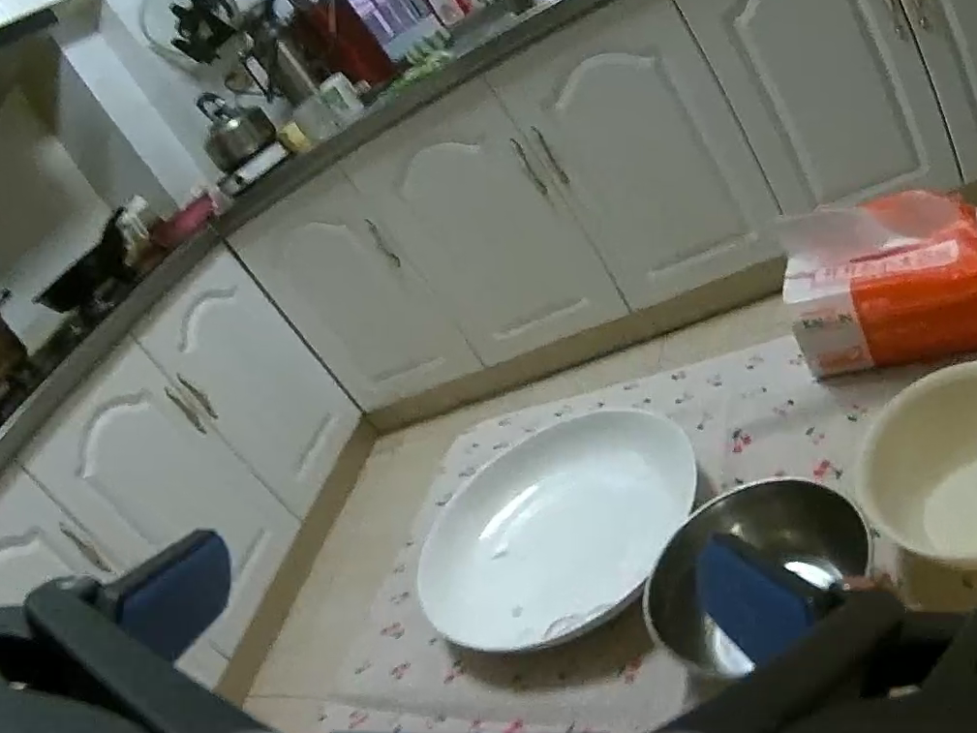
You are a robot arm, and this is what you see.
Prompt: Tell me the distance from the viewpoint to the orange tissue pack at (895, 279). Report lengths in inches.
Response: roughly 12.9 inches

Prompt: Tell me the distance from the viewpoint to the small steel bowl at (798, 523). Report lengths in inches.
Response: roughly 11.5 inches

Prompt: Tell me the distance from the viewpoint to the white plate at (556, 532). Report lengths in inches.
Response: roughly 16.5 inches

Prompt: For my lab report, what is the width of the white plate at (556, 532)? Report lengths in inches.
Response: roughly 7.1 inches

